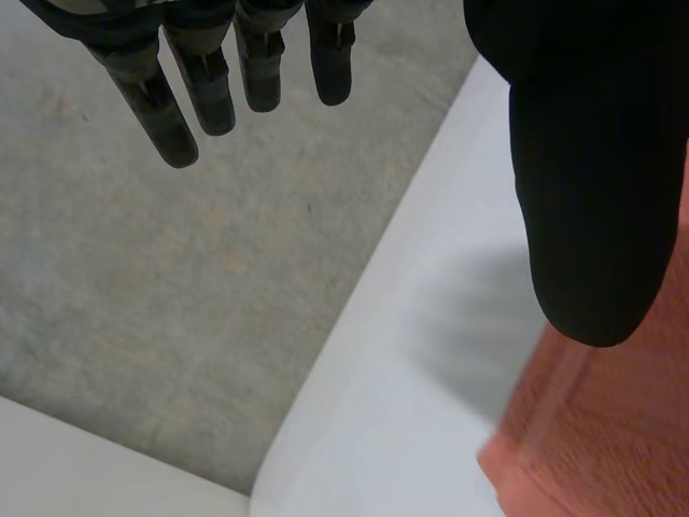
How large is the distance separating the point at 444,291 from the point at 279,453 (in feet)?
1.006

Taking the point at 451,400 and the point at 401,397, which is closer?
the point at 451,400

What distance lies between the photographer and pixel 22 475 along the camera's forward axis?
0.398 m

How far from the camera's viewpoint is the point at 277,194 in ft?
1.716

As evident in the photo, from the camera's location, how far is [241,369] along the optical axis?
52.8 cm

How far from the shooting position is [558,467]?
0.151 m

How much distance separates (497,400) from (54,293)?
498 mm

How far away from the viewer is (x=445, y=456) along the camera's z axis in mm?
212

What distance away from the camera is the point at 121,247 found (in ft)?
1.618

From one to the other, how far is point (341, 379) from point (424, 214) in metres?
0.183

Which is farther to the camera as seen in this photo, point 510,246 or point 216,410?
point 216,410

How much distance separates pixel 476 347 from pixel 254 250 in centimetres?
34.8

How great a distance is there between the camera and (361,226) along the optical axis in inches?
21.44

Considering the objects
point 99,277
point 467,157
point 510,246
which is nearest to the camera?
point 510,246

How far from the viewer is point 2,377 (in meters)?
0.478

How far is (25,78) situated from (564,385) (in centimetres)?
58.9

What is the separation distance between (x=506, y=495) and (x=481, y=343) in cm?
8.3

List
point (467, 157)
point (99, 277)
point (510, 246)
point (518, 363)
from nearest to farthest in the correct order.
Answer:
point (518, 363)
point (510, 246)
point (467, 157)
point (99, 277)

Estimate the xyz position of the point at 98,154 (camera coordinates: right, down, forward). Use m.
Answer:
(-0.284, -0.124, 0.482)

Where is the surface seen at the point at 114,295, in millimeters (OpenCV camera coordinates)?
(-272, 40, 495)

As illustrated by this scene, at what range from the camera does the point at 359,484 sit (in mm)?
278

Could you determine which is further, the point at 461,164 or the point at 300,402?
the point at 300,402

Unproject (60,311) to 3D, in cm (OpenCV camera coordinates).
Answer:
(-33.0, 5.8, 48.5)
